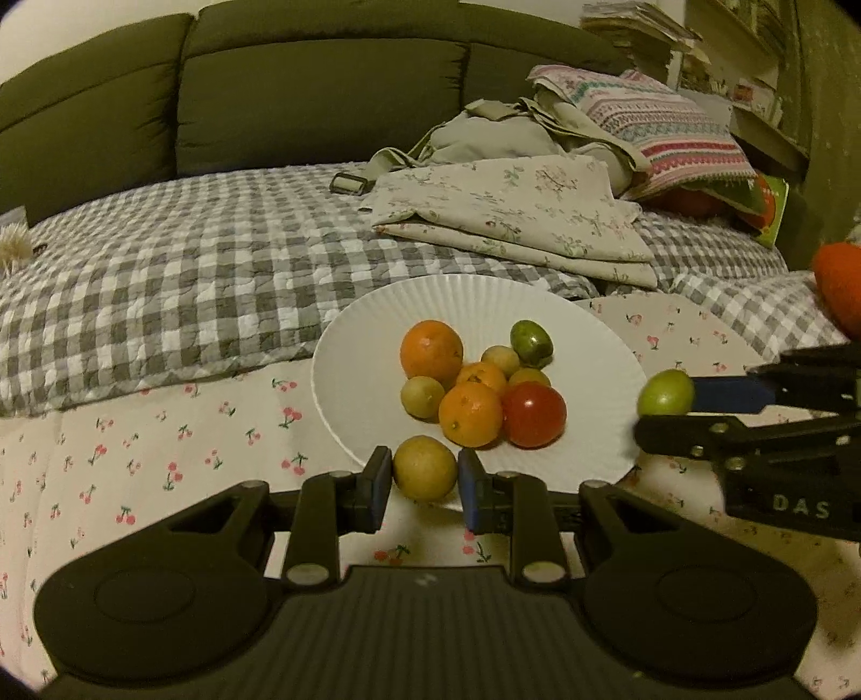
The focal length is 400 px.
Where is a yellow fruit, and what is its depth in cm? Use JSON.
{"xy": [425, 465], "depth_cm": 14.0}
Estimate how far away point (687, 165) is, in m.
0.437
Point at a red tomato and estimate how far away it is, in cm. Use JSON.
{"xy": [533, 409], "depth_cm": 21.2}
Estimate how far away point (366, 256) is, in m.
0.320
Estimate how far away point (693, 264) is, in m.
0.429
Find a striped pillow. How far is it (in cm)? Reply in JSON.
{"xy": [686, 147], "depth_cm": 44.6}
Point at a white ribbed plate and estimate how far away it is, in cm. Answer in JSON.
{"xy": [357, 375], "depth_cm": 24.1}
